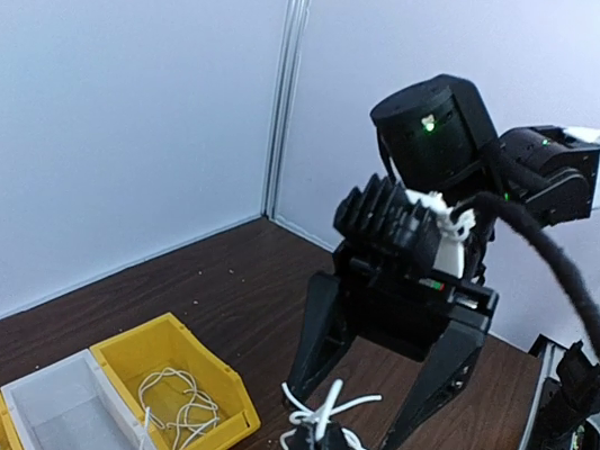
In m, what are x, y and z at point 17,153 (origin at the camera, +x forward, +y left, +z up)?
(0.453, 0.421, 0.111)

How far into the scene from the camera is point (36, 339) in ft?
1.52

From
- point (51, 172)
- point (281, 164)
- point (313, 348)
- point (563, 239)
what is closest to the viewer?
point (313, 348)

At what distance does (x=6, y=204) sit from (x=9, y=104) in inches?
5.97

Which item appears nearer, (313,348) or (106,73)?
(313,348)

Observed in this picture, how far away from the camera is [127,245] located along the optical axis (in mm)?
683

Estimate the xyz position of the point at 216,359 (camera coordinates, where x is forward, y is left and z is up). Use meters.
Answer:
(0.411, 0.097, -0.154)

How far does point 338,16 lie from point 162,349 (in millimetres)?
703

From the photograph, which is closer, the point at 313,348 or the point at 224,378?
the point at 313,348

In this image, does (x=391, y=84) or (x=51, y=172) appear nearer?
(x=51, y=172)

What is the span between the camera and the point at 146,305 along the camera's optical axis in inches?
22.93

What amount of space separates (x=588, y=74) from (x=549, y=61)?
0.07 m

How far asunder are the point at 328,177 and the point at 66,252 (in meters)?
0.56

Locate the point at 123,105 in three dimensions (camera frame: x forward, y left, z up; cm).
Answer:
(57.0, 29.6, 20.2)

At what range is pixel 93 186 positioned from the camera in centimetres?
58.4

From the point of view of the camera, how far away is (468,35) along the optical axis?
56.5 cm

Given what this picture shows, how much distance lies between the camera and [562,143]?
22.4 centimetres

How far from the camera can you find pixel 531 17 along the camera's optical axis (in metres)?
0.48

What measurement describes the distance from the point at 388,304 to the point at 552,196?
5.15 inches

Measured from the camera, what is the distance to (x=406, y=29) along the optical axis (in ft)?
2.08

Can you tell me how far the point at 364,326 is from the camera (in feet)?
0.78

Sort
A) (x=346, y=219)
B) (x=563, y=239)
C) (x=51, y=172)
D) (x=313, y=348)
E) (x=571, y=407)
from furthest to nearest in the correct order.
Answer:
(x=563, y=239) > (x=51, y=172) > (x=571, y=407) > (x=313, y=348) > (x=346, y=219)

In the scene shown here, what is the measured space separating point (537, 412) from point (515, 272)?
27.0 cm
